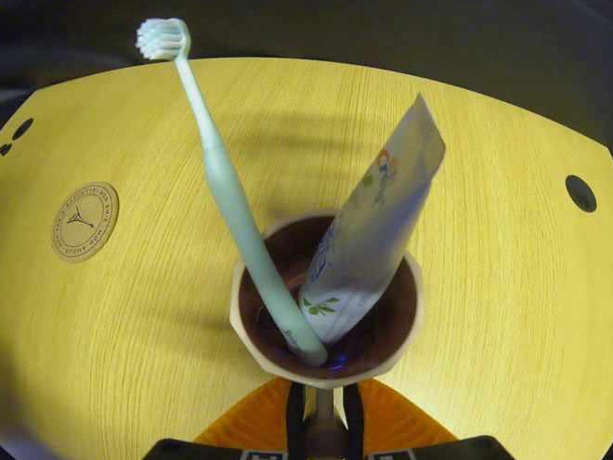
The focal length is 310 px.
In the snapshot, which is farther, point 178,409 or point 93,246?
point 93,246

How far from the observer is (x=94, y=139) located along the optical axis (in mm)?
294

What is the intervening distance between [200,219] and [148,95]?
24.9 cm

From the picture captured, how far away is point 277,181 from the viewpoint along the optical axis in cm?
25.9

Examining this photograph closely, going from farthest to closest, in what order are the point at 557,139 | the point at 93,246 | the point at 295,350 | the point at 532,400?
1. the point at 557,139
2. the point at 93,246
3. the point at 532,400
4. the point at 295,350

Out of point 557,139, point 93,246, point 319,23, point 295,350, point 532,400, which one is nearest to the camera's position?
point 295,350

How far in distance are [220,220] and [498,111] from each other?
1.209ft

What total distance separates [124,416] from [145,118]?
0.356 m

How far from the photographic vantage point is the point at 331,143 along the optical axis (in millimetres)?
278

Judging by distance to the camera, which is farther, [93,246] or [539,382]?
[93,246]

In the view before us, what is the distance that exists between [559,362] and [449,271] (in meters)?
0.158

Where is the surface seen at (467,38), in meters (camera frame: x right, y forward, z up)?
(0.168, 0.223, 0.236)

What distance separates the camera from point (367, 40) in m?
0.275

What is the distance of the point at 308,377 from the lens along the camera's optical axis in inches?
3.86

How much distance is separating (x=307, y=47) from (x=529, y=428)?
52.0 centimetres

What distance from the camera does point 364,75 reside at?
1.077 ft

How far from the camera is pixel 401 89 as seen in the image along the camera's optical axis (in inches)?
12.49

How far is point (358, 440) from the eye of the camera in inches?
2.93

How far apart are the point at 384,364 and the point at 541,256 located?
0.234 m

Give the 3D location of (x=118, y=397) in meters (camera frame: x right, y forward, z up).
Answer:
(-0.156, 0.170, -0.150)

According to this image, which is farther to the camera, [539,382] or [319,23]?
[319,23]

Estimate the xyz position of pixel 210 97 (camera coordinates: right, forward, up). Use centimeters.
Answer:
(-11.7, 31.6, 18.2)

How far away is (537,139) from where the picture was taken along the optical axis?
286mm
